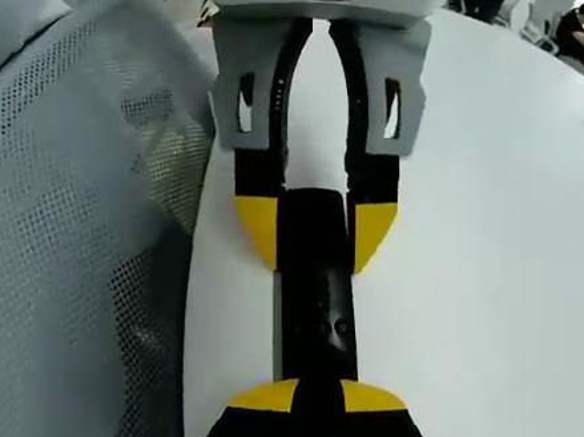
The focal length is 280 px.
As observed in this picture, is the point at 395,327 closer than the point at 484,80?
Yes

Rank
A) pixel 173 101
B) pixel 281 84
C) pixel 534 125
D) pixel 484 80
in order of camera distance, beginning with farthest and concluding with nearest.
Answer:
pixel 484 80 > pixel 534 125 > pixel 173 101 > pixel 281 84

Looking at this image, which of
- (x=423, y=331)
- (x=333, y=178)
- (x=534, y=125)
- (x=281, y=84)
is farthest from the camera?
(x=534, y=125)

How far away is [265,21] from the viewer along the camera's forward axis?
0.299 ft

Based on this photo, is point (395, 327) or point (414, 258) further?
point (414, 258)

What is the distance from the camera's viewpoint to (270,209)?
13.1cm

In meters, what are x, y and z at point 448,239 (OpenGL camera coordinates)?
(0.104, -0.013, -0.166)

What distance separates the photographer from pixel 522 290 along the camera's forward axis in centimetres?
14.3

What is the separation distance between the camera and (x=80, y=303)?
137 mm

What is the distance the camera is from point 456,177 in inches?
7.62

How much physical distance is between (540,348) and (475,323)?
65 mm

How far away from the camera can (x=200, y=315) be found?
14.8 centimetres

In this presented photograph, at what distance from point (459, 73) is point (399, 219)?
0.897 feet

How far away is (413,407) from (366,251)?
0.091 m

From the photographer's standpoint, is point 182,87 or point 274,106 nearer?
point 274,106

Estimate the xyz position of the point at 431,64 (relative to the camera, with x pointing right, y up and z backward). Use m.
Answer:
(0.177, 0.209, -0.296)

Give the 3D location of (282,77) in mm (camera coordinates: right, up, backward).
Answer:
(-5, 62, -112)

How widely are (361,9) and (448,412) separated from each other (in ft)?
0.638

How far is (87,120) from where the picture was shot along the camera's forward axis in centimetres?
15.7

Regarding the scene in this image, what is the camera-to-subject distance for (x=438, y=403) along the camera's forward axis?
0.376 feet

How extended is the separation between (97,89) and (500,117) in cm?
39.4

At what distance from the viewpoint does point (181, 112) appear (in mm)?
227

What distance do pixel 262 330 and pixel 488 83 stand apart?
1.337ft
